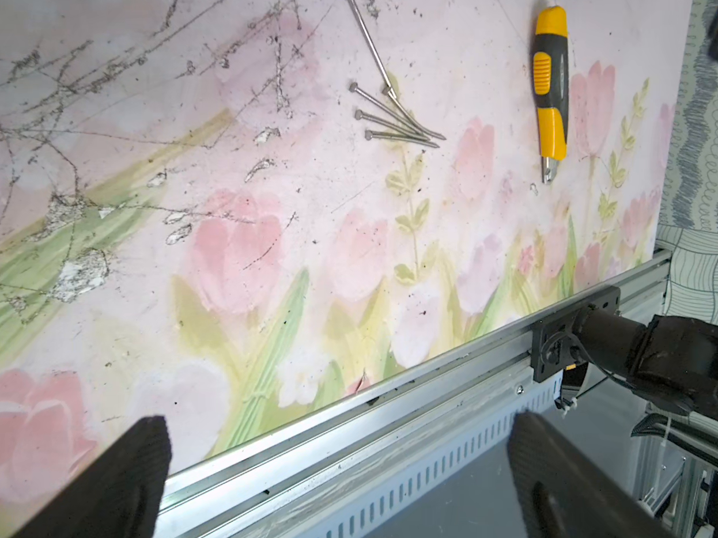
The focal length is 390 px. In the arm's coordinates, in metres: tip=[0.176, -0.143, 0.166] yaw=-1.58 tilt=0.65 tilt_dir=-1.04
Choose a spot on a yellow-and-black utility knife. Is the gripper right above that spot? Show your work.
Yellow-and-black utility knife: pixel (551, 33)
Going straight down, the gripper lands at: (191, 276)
Offset right in the image ≈ 0.310 m
Offset up in the image ≈ 0.164 m
Image right, in the arm's axes = (cos(yaw), sin(yaw)) = (cos(-1.58), sin(-1.58)) = (-0.009, -1.000)
Image up, in the arm's axes = (-sin(yaw), cos(yaw)) = (1.000, -0.009)
Move = offset right × image right + offset up × image up = 0.310 × (-0.009, -1.000) + 0.164 × (1.000, -0.009) = (0.161, -0.311) m
New position = tip + move = (0.176, -0.143) + (0.161, -0.311) = (0.337, -0.454) m
Length of the move = √(0.161² + (-0.311)²) = 0.350 m
Lined up (within 0.02 m)? 0.350 ≥ 0.02, so no
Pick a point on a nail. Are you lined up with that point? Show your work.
Nail: pixel (371, 134)
Going straight down, the gripper lands at: (191, 276)
Offset right in the image ≈ 0.124 m
Offset up in the image ≈ 0.078 m
Image right, in the arm's axes = (cos(yaw), sin(yaw)) = (cos(-1.58), sin(-1.58)) = (-0.009, -1.000)
Image up, in the arm's axes = (-sin(yaw), cos(yaw)) = (1.000, -0.009)
Move = offset right × image right + offset up × image up = 0.124 × (-0.009, -1.000) + 0.078 × (1.000, -0.009) = (0.077, -0.125) m
New position = tip + move = (0.176, -0.143) + (0.077, -0.125) = (0.253, -0.268) m
Length of the move = √(0.077² + (-0.125)²) = 0.147 m
Lined up (within 0.02 m)? 0.147 ≥ 0.02, so no
